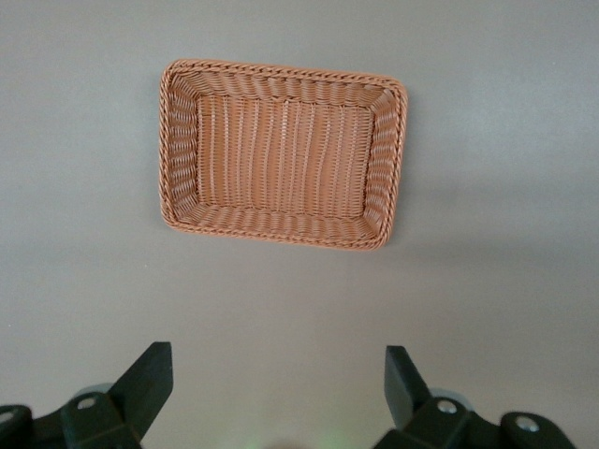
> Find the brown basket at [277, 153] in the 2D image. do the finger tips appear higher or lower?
lower
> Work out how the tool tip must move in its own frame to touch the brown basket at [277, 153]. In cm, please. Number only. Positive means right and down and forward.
-3, -14, 42
